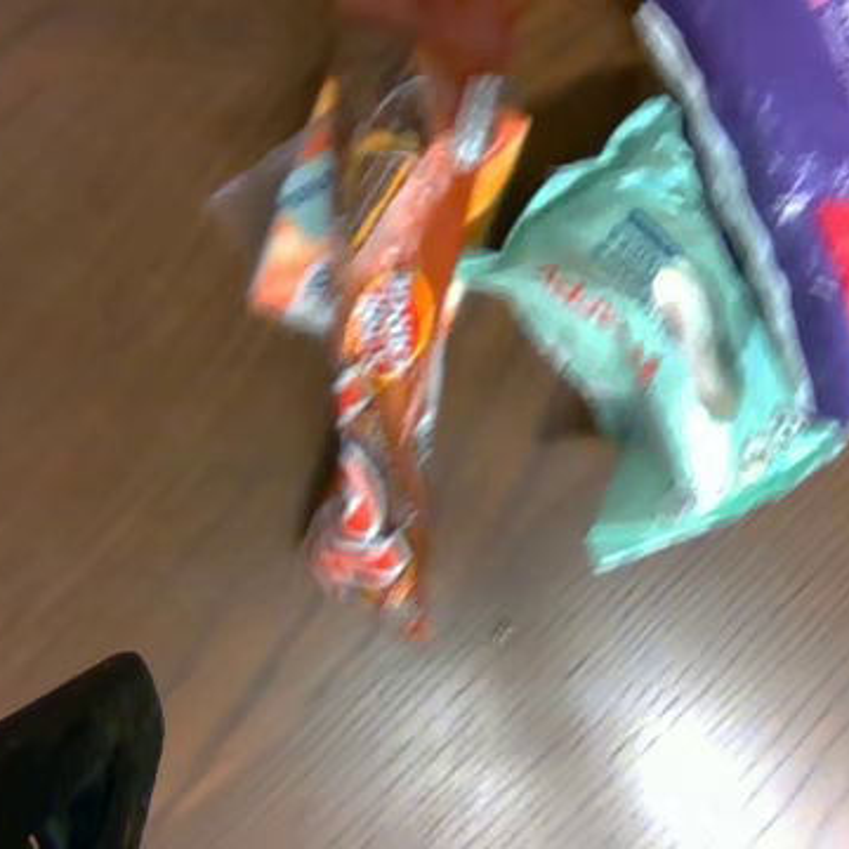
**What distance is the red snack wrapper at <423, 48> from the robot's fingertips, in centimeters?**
14.9 centimeters.

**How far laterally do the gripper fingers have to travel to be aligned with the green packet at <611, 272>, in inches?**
Right 0.9 inches.

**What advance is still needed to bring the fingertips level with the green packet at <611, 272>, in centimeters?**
12.6 centimeters.

